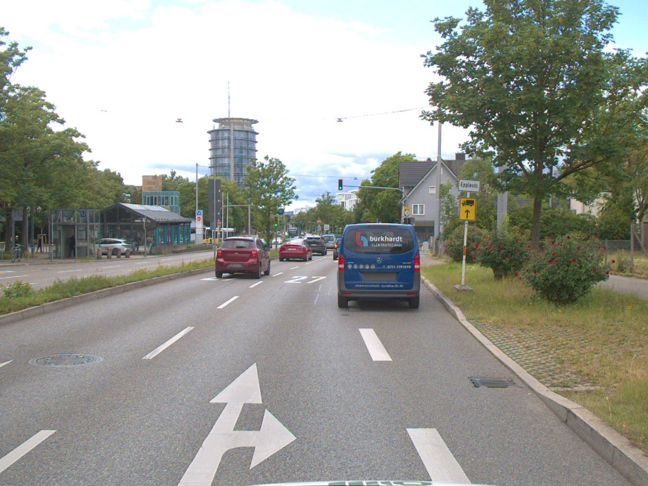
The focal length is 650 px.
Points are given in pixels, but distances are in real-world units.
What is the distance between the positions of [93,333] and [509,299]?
869 centimetres

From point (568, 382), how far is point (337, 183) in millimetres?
49826

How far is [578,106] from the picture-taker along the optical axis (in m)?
14.6

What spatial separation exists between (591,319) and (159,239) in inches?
2107

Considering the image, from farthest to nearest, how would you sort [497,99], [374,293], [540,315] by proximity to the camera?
[497,99]
[374,293]
[540,315]

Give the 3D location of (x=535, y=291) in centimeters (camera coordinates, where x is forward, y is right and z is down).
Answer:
(1673, 546, 119)

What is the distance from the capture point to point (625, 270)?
24.7 metres

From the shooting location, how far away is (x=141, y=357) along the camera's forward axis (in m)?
8.30

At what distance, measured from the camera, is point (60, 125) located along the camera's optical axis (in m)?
48.7

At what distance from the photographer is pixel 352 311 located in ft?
46.3

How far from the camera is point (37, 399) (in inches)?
247

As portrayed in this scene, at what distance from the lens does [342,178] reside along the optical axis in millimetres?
56494

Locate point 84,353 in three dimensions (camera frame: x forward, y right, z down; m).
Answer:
(8.62, -3.11, 1.37)

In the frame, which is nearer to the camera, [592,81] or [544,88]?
[592,81]

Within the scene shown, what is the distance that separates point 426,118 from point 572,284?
644cm

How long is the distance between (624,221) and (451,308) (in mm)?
39209

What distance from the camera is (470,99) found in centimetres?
1566

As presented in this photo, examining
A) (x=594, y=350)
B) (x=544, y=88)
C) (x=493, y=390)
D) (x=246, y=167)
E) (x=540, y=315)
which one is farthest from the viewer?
(x=246, y=167)

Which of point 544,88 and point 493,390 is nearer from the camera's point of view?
point 493,390

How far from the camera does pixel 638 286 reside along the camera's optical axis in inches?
753

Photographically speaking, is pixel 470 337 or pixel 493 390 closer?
pixel 493 390

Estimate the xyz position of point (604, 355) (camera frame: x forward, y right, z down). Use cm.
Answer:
(809, 351, 135)

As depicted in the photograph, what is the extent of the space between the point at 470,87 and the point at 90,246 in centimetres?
3710
